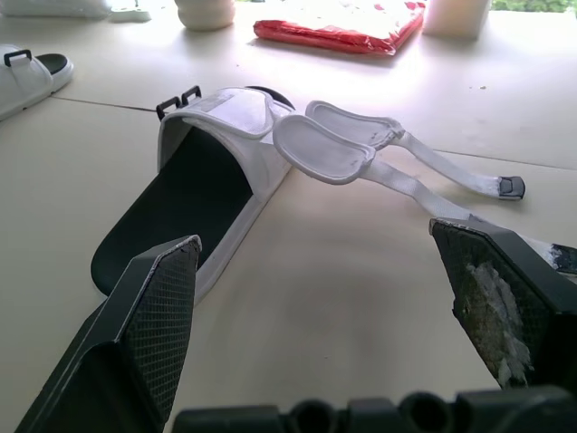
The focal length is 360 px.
Q: depth from camera for the surface at (231, 25)
Reply in plain English.
A: From the viewpoint of this photo, the surface at (231, 25) is 515 mm away.
Q: depth check: the surface at (216, 233) vs the surface at (219, 59), which is farther
Reply in plain English.
A: Of the surface at (216, 233) and the surface at (219, 59), the camera is farther from the surface at (219, 59).
Q: Give me the range from the camera to the surface at (162, 170). Reply in plain English.
A: The depth of the surface at (162, 170) is 242 mm.
